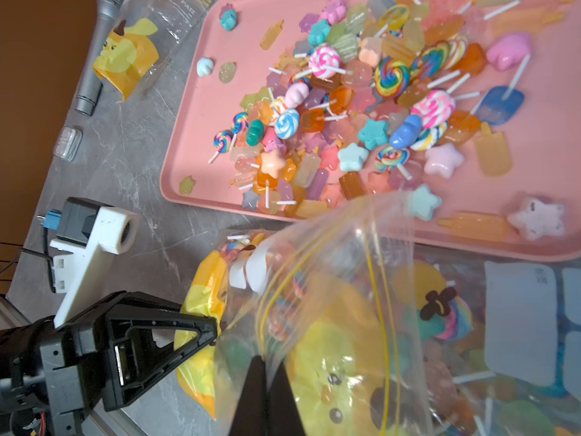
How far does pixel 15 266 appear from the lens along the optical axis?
0.513 meters

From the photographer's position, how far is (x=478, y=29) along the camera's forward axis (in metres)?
0.211

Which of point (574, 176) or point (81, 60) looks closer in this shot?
point (574, 176)

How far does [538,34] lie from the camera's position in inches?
7.71

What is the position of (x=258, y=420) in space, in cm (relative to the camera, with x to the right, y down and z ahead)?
(-0.8, 4.7, 6.5)

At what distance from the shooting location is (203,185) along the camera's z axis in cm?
30.4

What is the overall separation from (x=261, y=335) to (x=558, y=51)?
25.0cm

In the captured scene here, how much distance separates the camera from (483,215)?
0.183 meters

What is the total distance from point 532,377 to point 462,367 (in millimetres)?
31

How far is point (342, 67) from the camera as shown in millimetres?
240

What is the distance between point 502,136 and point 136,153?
1.396 ft

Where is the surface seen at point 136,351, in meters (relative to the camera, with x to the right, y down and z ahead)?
(-0.119, 0.097, 0.194)

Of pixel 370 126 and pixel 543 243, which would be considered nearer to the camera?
pixel 543 243

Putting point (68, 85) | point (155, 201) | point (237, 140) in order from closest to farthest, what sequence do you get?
point (237, 140)
point (155, 201)
point (68, 85)

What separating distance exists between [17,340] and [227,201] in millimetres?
199

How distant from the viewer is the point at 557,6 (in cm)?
19.5

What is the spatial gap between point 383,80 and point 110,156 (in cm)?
42.6

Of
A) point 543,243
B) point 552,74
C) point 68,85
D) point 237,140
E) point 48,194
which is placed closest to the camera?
point 543,243

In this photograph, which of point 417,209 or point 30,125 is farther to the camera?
point 30,125

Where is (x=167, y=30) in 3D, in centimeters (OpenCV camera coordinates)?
(-18.4, -25.9, 37.8)

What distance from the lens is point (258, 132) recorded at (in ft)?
0.857

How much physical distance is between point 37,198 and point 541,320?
794 mm

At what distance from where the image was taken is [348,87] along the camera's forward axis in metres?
0.232
